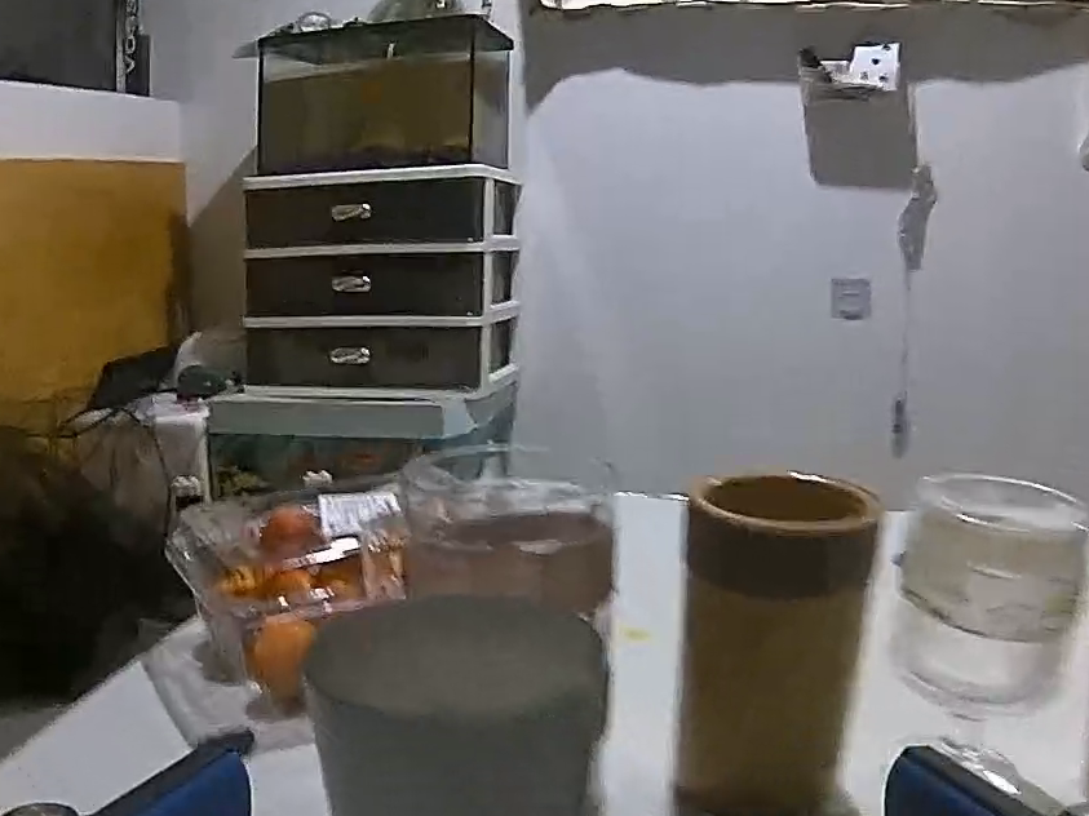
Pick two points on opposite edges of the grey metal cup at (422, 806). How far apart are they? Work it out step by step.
Actual size ≈ 6.4 cm
Edges: (329, 804), (590, 810)
Apparent size = √((590 − 329)² + (810 − 804)²) = 261 px
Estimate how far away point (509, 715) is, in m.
0.21
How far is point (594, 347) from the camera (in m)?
1.34
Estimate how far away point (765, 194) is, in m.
1.23
